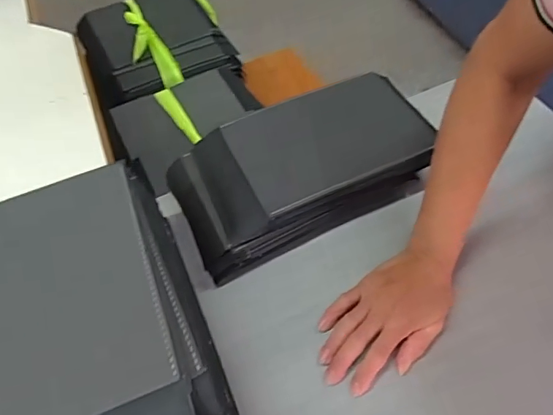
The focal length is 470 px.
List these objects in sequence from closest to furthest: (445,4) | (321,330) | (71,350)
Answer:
(71,350), (321,330), (445,4)

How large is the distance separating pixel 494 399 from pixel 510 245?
17.4 cm

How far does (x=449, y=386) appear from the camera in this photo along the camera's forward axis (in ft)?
1.535

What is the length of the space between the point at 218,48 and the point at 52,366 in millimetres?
705

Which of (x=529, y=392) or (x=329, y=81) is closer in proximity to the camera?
(x=529, y=392)

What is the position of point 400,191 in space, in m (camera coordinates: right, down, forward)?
(0.158, -0.021, 0.591)

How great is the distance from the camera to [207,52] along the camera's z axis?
95.5 cm

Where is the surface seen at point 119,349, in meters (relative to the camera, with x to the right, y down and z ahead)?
(-0.152, 0.138, 0.461)

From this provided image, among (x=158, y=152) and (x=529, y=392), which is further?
(x=158, y=152)

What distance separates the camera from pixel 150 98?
0.876m

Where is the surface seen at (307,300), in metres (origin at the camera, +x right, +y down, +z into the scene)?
(0.035, 0.105, 0.526)

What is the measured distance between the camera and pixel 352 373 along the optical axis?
464 millimetres

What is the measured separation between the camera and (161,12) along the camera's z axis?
1.122 metres

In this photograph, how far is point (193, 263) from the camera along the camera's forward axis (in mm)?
567

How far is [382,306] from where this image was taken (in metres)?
0.479

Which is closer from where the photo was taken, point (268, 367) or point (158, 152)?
point (268, 367)

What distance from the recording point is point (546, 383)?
17.87 inches

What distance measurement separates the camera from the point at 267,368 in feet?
1.595

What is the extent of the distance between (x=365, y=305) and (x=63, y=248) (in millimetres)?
305

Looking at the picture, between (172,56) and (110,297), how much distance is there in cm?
61.1

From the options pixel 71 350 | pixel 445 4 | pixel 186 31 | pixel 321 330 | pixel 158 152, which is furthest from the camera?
pixel 445 4

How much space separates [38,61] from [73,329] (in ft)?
1.530

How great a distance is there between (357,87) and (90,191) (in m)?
0.355
